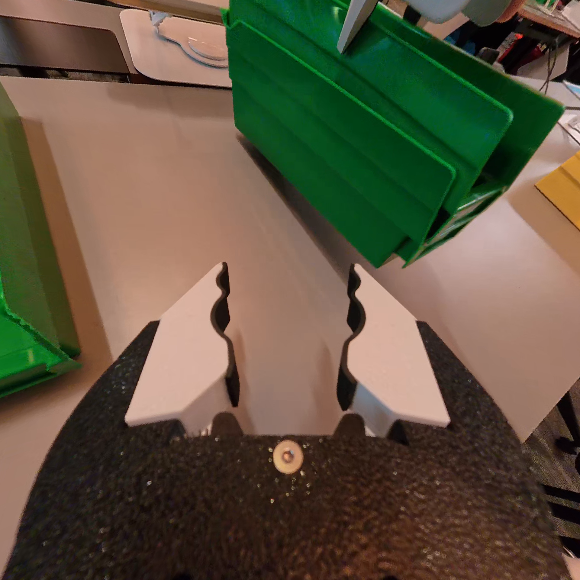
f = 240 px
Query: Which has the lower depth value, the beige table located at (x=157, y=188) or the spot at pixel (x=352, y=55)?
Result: the spot at pixel (x=352, y=55)
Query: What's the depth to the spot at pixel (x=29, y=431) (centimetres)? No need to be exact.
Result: about 16 centimetres
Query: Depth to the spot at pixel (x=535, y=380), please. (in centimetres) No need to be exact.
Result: about 30 centimetres
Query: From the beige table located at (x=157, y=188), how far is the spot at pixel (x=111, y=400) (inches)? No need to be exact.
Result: about 10 inches
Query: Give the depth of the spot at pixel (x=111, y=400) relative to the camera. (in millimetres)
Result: about 64 millimetres
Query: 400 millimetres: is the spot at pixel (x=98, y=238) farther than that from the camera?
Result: no
